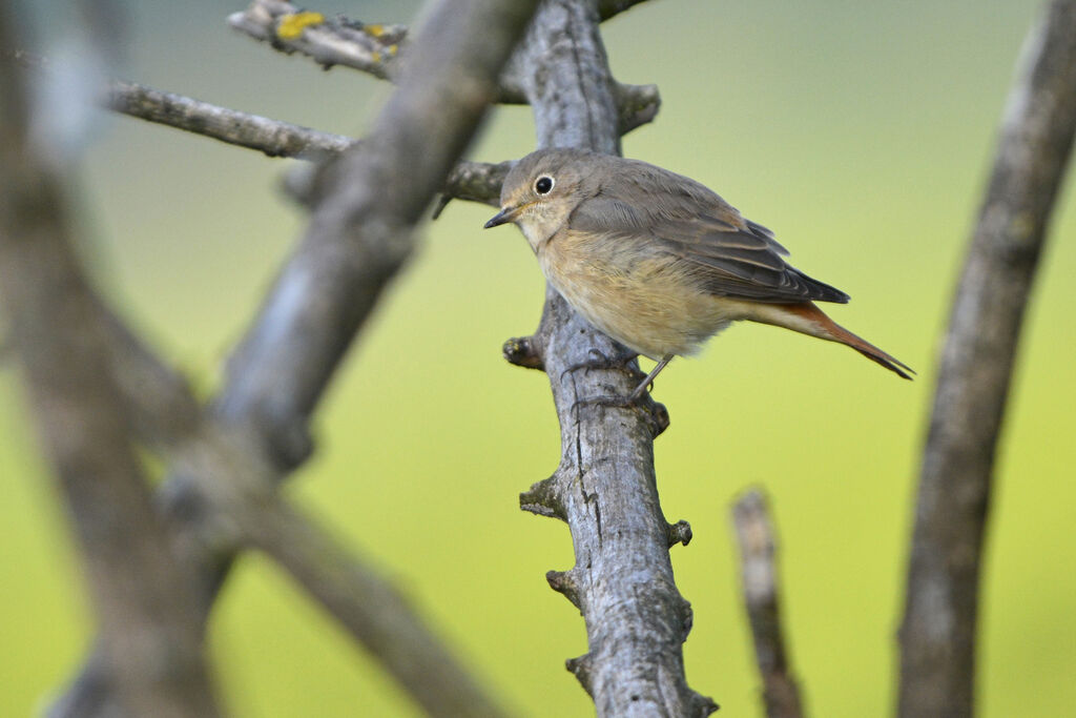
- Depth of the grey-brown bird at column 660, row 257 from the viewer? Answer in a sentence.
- The grey-brown bird at column 660, row 257 has a depth from the camera of 45.4 centimetres.
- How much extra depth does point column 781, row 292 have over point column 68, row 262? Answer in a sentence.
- Along the optical axis, point column 781, row 292 is offset behind point column 68, row 262 by 23.8 centimetres.
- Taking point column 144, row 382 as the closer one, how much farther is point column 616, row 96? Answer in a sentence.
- The camera's distance to point column 616, row 96 is greater than its distance to point column 144, row 382 by 23.8 centimetres.
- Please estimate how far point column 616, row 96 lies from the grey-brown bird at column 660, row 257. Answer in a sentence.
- The distance from point column 616, row 96 to the grey-brown bird at column 660, row 257 is 4.8 centimetres.
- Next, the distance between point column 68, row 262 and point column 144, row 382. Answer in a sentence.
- The distance from point column 68, row 262 to point column 144, row 382 is 1.9 centimetres.
